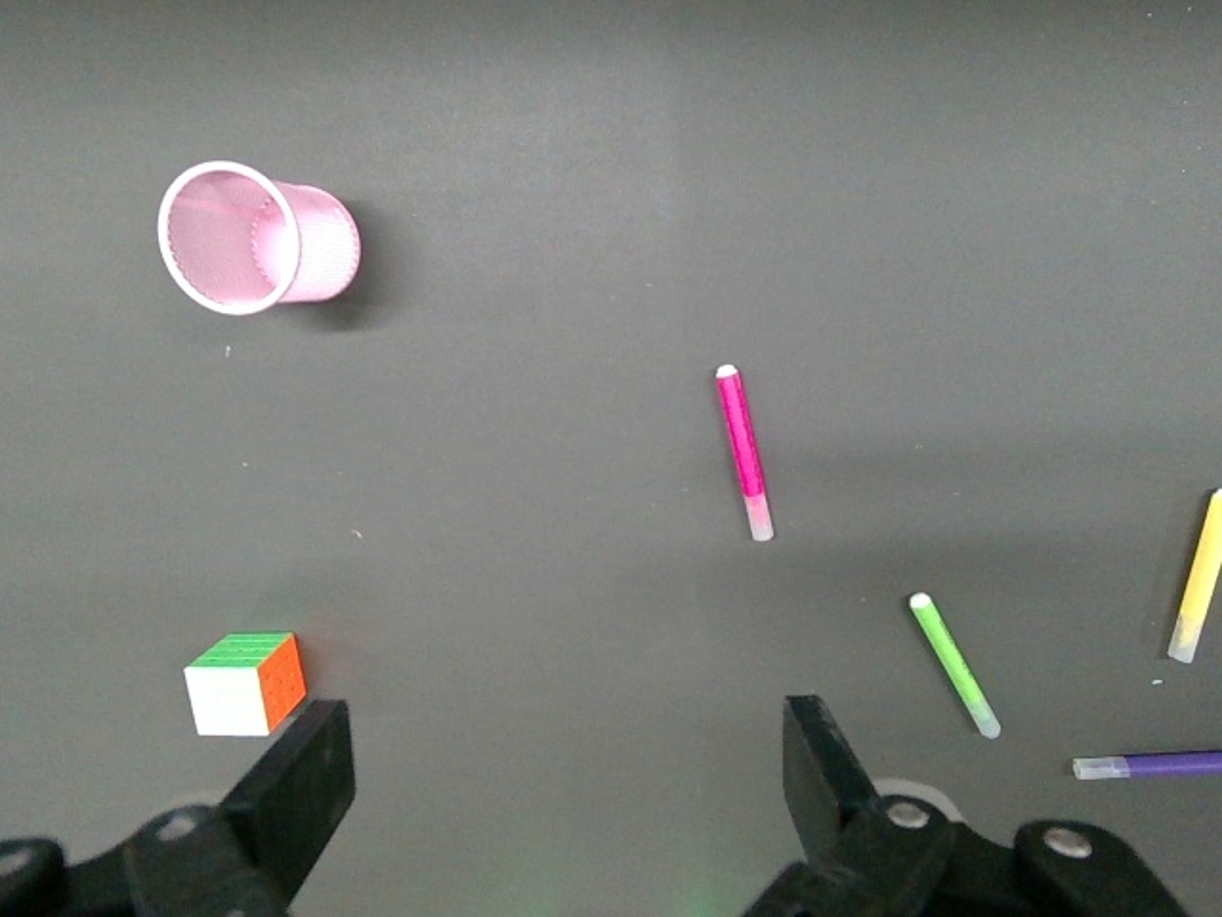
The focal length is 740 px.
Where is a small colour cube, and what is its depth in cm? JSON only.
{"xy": [245, 682], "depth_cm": 57.0}
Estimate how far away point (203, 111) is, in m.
0.520
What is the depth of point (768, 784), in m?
0.614
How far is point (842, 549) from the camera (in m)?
0.557
